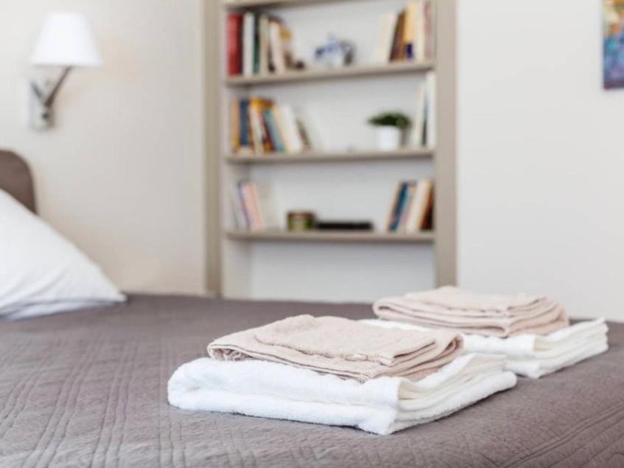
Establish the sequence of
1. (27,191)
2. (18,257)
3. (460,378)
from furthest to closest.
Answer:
(27,191) > (18,257) > (460,378)

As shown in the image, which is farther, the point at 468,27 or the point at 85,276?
the point at 468,27

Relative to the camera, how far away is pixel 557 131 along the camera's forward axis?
312 cm

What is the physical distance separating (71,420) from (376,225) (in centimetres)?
260

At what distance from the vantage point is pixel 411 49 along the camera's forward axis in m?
3.36

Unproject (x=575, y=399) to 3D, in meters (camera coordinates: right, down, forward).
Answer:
(0.35, 0.22, 1.24)

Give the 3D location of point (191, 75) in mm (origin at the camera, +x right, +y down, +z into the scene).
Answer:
(-466, -615, 3643)

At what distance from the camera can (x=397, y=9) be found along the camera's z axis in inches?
140

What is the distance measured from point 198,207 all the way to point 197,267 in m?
0.24

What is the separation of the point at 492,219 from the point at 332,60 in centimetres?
88

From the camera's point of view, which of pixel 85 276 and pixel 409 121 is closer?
pixel 85 276

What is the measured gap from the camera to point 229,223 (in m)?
3.70

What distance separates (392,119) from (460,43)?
364mm

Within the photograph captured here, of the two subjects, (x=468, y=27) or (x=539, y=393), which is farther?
(x=468, y=27)

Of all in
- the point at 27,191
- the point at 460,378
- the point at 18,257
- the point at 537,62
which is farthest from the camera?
the point at 537,62

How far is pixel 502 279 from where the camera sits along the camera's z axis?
3.21 meters

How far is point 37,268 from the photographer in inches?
80.9

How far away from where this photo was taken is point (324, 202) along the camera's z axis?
12.1 feet

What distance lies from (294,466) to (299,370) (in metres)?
0.21

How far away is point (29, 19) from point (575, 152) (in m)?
1.78

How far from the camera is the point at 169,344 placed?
1.64 m

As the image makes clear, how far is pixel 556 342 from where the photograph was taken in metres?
1.45

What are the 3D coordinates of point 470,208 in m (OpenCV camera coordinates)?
(0.55, -0.09, 3.27)
